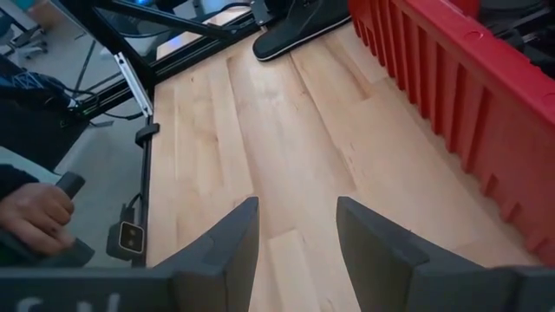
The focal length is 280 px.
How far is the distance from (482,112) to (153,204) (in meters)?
0.48

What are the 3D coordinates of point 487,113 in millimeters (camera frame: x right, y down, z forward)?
(164, -35, 215)

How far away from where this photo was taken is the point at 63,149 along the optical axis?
2.31m

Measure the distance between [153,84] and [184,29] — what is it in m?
0.16

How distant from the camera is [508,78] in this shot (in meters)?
0.16

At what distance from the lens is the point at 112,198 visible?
1.82 m

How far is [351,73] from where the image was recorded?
47.5 cm

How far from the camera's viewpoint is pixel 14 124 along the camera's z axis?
2.02 m

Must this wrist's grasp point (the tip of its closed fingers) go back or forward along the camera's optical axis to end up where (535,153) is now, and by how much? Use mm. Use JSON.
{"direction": "forward", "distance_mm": 69}

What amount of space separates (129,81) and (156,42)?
10.90 inches

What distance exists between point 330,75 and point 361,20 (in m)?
0.10

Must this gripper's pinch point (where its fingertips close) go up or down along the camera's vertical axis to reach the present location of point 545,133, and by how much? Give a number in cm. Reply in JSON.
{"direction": "up", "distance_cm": 3.2}

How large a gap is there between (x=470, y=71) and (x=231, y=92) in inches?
17.54

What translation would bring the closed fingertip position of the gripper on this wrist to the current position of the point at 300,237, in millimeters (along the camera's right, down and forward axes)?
(22, 83, 248)

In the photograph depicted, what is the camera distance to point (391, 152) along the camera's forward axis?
0.37 m

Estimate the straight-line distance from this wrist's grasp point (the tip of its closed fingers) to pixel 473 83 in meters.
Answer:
0.19

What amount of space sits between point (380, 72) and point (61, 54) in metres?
4.66

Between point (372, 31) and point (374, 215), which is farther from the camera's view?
point (372, 31)

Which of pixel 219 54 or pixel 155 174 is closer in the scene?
pixel 155 174

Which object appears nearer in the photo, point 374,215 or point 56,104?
point 374,215

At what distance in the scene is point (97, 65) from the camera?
10.206 feet

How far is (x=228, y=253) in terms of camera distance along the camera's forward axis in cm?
6.2

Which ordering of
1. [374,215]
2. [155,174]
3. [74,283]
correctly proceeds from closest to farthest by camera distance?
[74,283] < [374,215] < [155,174]

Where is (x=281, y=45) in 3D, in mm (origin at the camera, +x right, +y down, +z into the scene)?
(13, -227, 564)

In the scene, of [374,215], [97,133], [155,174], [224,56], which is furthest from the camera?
[97,133]

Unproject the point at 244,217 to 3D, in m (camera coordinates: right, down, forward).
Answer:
(-0.009, 0.018, 0.085)

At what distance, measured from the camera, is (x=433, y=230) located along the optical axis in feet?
1.00
